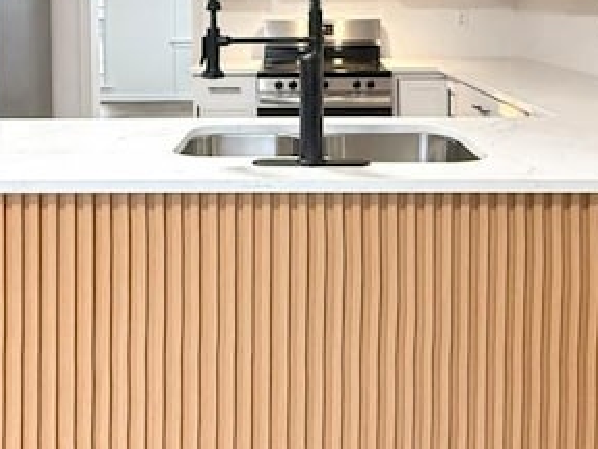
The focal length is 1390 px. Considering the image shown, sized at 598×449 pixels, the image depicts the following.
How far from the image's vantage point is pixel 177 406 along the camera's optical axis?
9.19ft

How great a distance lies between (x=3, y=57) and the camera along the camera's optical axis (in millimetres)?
6869

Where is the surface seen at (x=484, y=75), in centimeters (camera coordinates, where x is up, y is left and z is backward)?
(63, -79, -595)

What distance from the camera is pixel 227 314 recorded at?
2.78m

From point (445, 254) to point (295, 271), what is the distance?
296 millimetres

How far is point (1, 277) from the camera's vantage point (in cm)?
277

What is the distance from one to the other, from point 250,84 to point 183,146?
11.4 feet

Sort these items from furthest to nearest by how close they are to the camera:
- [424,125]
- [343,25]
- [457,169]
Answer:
[343,25] > [424,125] > [457,169]

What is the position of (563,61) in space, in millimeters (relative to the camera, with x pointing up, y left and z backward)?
(740, -1206, -6415)

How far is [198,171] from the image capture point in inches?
106

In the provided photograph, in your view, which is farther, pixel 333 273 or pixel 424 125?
pixel 424 125

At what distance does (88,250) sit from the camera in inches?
108

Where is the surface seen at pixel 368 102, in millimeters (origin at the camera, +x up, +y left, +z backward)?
(585, -336, -6776)

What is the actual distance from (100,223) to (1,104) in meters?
4.35

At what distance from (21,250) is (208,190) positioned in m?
0.43

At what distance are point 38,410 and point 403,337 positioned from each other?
2.47 feet

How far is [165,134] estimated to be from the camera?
3416 millimetres

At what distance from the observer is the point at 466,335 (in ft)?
9.08

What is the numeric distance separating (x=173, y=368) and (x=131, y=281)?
20cm

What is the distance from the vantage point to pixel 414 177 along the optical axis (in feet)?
8.58

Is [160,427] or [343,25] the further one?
[343,25]

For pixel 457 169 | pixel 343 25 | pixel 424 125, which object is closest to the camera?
pixel 457 169
